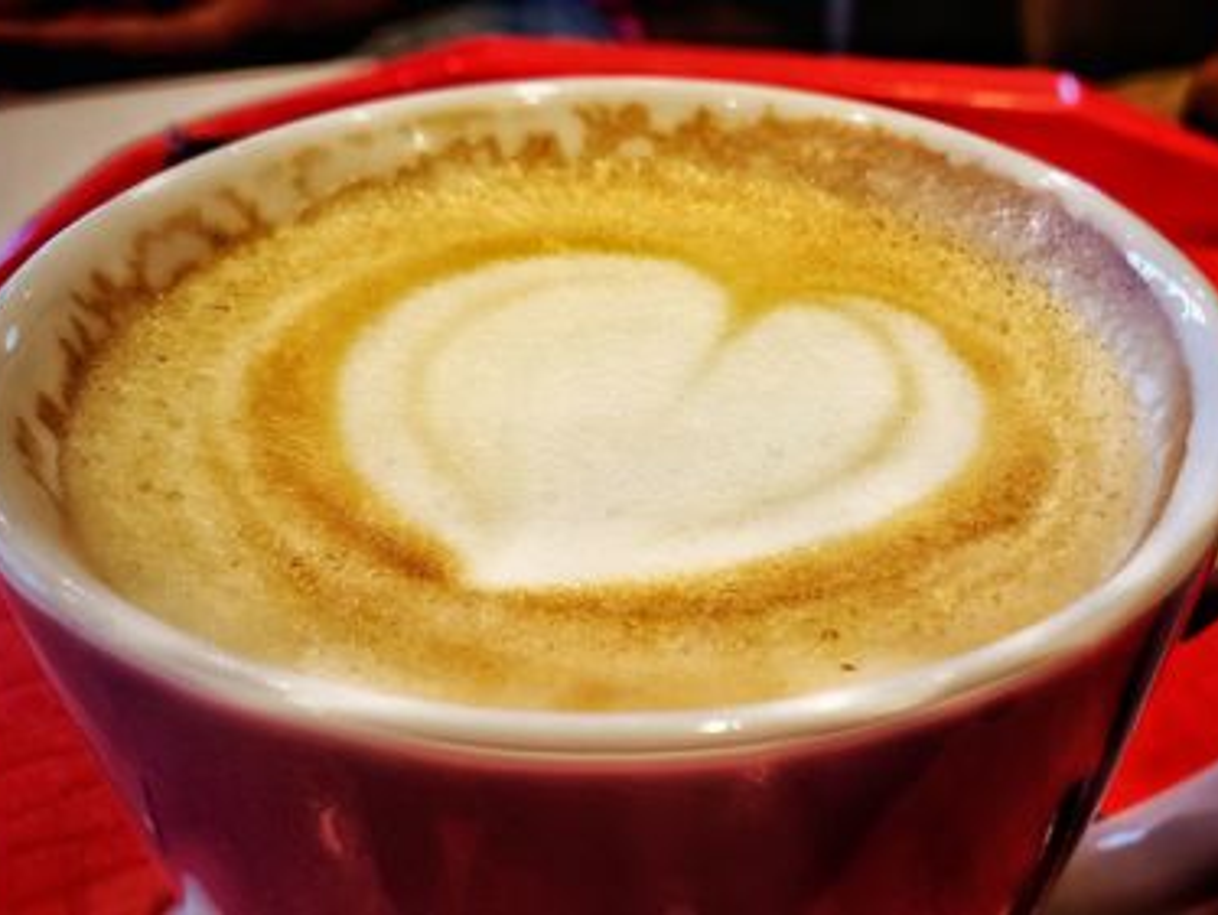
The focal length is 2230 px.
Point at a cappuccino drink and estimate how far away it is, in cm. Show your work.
Location: (613, 418)
Edges: (56, 457), (1141, 389)
Size in the image = √((1141 - 56)² + (457 - 389)²) = 1087 px
Physical size ≈ 8.8 cm
Depth = focal length × physical size / size in the image = 2230 × 8.8 / 1087 = 18.1 cm
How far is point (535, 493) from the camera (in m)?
0.170
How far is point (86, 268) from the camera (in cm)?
18.0
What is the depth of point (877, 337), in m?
0.199
